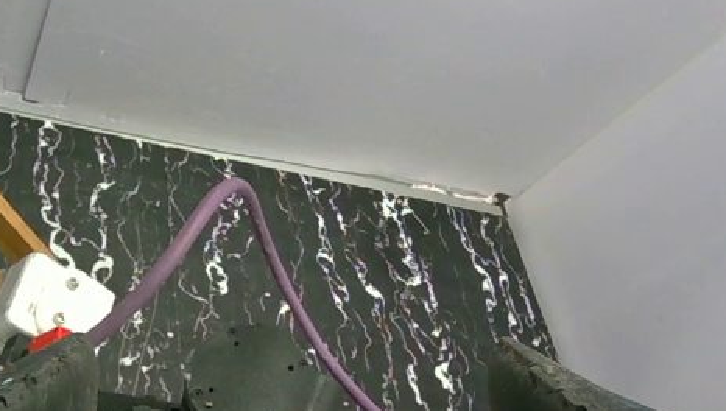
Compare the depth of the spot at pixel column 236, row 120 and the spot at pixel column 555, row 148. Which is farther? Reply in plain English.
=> The spot at pixel column 555, row 148 is further away.
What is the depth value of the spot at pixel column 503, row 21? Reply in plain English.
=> The camera is 84.1 centimeters from the spot at pixel column 503, row 21.
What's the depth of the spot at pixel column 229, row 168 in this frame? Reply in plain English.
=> Somewhere near 85.5 centimeters.
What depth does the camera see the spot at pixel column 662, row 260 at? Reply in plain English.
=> It's roughly 94.5 centimeters from the lens.
